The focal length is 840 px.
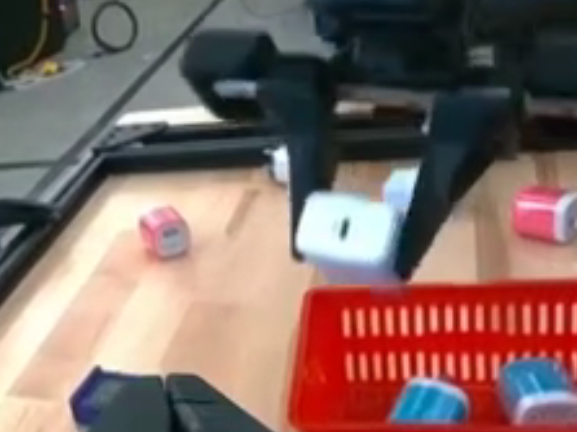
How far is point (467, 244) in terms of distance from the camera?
1.977 ft

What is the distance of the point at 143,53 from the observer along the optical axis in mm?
4299

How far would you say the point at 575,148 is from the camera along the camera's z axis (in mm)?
717

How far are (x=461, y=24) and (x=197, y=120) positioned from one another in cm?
50.1

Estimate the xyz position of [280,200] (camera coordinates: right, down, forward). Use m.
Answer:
(-0.010, -0.012, 0.695)

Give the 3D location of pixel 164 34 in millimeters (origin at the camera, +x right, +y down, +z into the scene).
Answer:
(-667, -960, 4466)

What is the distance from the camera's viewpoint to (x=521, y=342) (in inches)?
17.60

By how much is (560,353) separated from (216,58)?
0.221 meters

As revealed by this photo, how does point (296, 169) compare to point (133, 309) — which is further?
point (133, 309)

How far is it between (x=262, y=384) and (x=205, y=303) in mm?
98

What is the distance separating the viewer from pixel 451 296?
1.455 ft

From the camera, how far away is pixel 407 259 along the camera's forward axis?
1.220ft

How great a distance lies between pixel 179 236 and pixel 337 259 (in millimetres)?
274

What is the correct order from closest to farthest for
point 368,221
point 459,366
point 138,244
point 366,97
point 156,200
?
point 368,221 → point 366,97 → point 459,366 → point 138,244 → point 156,200

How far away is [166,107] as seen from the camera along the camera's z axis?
3.518 m

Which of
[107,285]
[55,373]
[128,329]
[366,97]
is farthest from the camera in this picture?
[107,285]

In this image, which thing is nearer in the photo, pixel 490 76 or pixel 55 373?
pixel 490 76

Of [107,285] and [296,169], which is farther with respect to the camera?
[107,285]

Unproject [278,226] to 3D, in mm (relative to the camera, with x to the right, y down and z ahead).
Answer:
(-11, 8, 652)

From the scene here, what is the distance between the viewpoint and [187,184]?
2.436 feet

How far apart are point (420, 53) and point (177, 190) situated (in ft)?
1.291

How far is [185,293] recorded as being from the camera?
574 mm

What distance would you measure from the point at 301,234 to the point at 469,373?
133 millimetres
